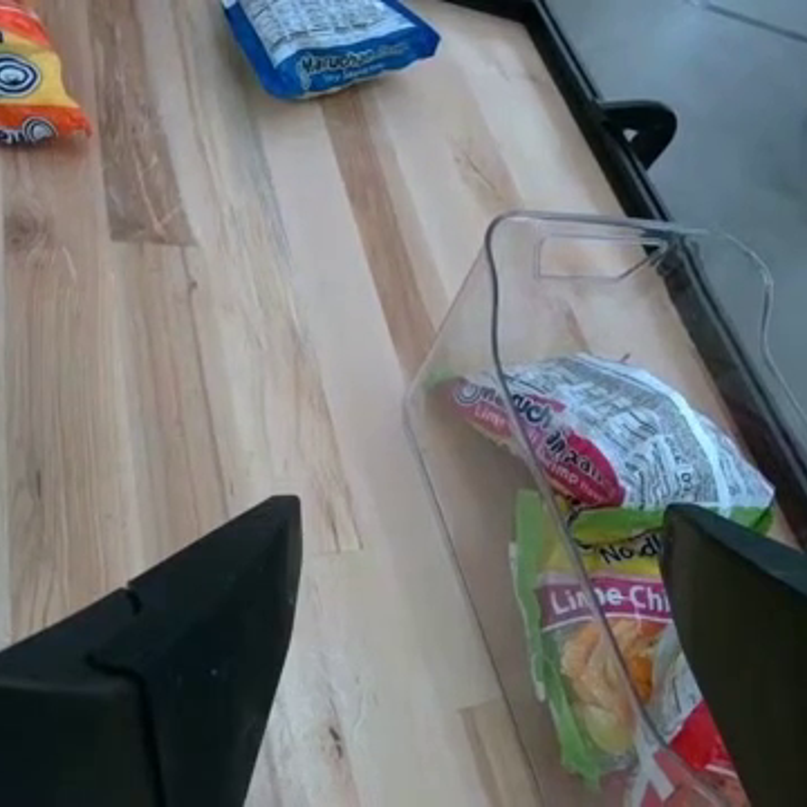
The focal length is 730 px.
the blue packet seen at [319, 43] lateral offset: left: 7 cm
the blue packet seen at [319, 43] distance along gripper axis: 38 cm
